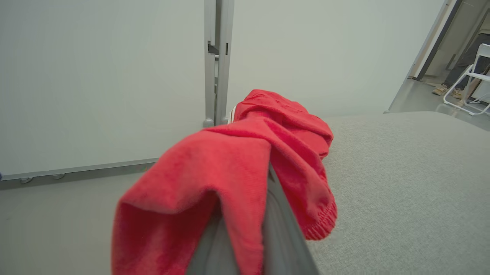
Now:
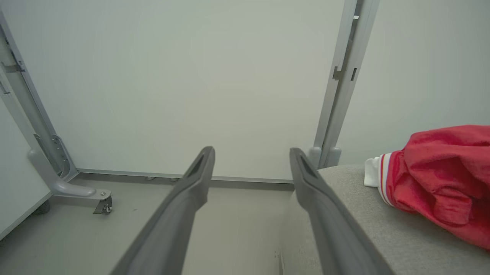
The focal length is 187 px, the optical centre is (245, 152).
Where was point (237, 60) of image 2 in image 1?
[104, 31]
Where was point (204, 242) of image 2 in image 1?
[104, 229]
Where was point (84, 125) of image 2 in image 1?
out of view
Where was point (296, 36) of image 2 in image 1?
[164, 8]
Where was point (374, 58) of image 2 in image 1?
[241, 34]
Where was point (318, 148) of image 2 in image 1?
[210, 120]
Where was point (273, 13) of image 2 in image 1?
out of view
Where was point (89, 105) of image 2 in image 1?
out of view
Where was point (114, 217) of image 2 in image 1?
out of view
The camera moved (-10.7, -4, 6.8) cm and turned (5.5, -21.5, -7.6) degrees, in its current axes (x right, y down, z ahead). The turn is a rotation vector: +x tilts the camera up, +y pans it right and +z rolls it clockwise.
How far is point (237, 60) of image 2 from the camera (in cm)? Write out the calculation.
In image 1: (104, 31)
Lens distortion: too large to triangulate
Depth by eye ≈ 54.4 cm
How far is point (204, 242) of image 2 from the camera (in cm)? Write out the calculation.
In image 1: (104, 229)
Lens distortion: too large to triangulate
Depth by eye ≈ 62.1 cm
